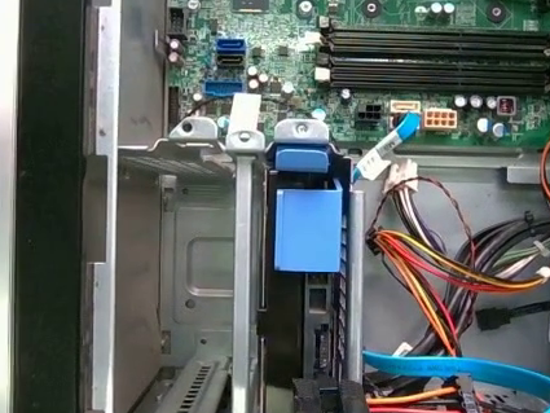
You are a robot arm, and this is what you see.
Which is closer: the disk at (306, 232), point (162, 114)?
the disk at (306, 232)

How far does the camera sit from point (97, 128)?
0.153 m

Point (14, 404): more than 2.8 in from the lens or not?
yep

